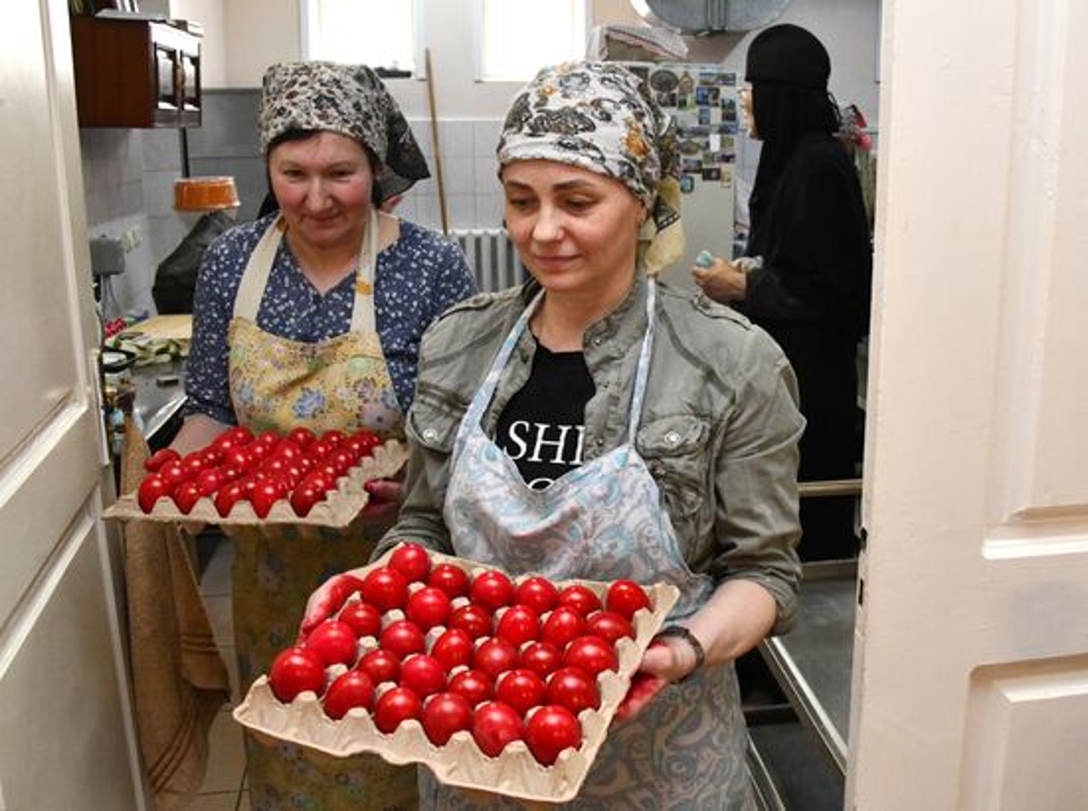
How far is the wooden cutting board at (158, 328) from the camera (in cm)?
376.3
